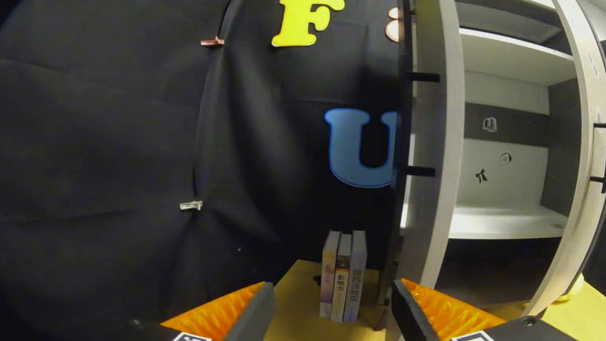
Query: need distance the point at (151, 193) to the point at (505, 223)
(in meters) A rough figure will do.
Result: ~1.00 meters.
Query: need distance the point at (521, 237) to the point at (164, 172)
(in meters) A rough figure will do.
Result: ~1.01 meters.
Query: need distance the point at (245, 119) to the point at (179, 153)
(in meters) A rough figure will do.
Result: ~0.29 meters.
Query: Which of the point at (245, 119) and the point at (505, 223) is the camera farther from?
Result: The point at (245, 119).
Query: is the point at (521, 237) closer than 0.65 meters to the camera
Result: Yes.
Query: Which sits closer to the camera, the point at (151, 193) or the point at (442, 289), in this frame?
Result: The point at (442, 289).
